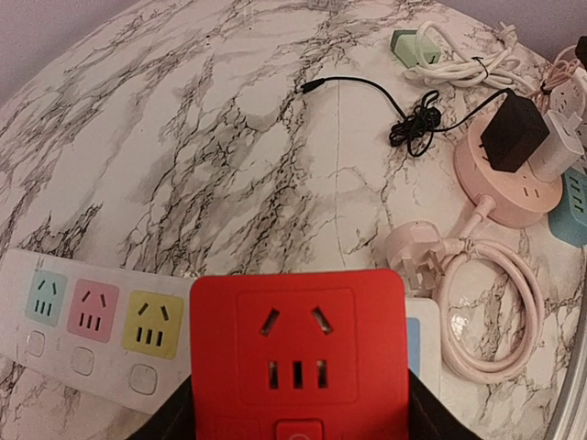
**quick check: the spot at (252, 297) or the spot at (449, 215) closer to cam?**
spot at (252, 297)

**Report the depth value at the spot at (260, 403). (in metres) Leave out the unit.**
0.071

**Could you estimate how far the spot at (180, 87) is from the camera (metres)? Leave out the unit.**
0.272

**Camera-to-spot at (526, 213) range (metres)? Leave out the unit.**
0.191

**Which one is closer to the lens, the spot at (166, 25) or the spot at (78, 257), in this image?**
spot at (78, 257)

